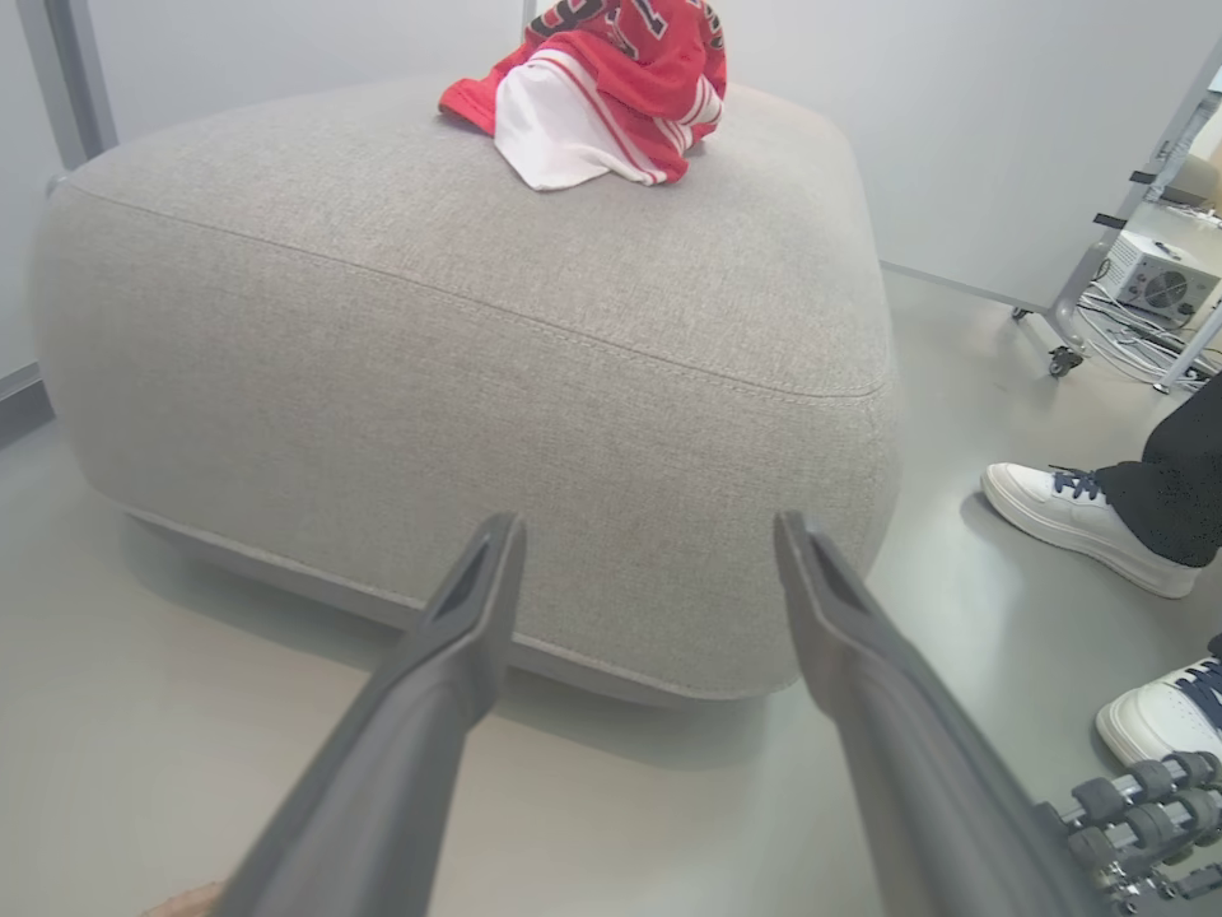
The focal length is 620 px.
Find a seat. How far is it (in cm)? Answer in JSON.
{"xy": [457, 371], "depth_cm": 32.6}
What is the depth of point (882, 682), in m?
0.072
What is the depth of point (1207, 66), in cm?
107.5
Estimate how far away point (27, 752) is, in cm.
41.3
